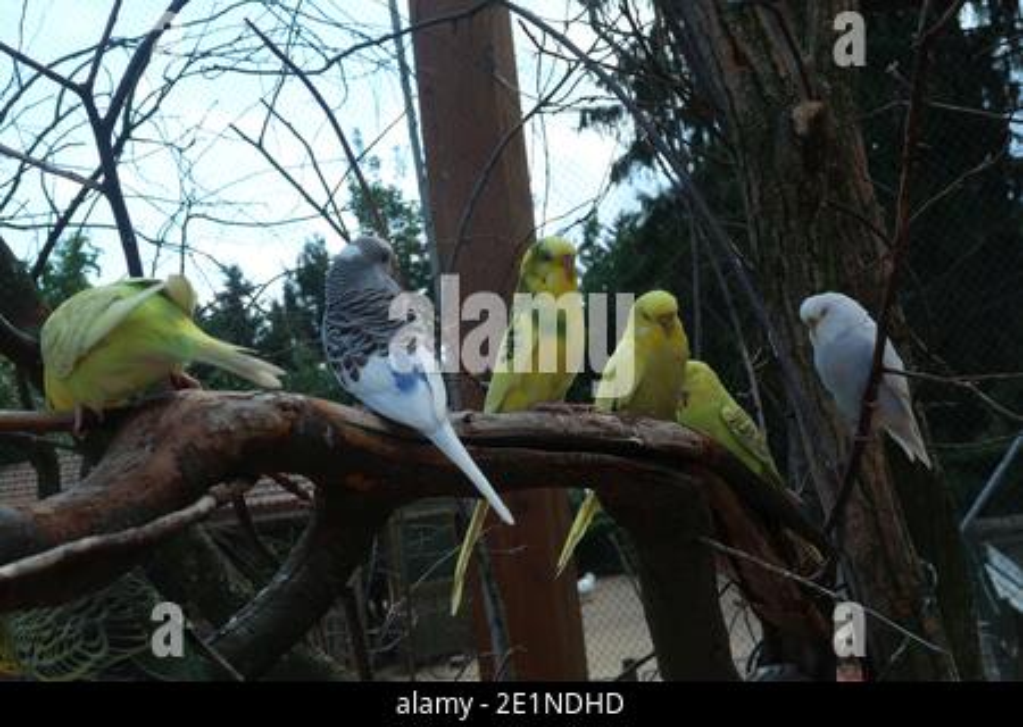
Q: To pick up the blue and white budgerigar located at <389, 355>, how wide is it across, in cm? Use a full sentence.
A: Side to side, the width of the blue and white budgerigar located at <389, 355> is about 5.3 cm.
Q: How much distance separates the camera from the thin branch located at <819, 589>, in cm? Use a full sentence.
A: The thin branch located at <819, 589> has a depth from the camera of 88.3 cm.
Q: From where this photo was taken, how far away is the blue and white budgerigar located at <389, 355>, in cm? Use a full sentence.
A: The blue and white budgerigar located at <389, 355> has a depth from the camera of 88.0 cm.
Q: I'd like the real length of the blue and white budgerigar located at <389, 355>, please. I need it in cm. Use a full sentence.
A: Physically, the blue and white budgerigar located at <389, 355> is about 16.8 cm in length.
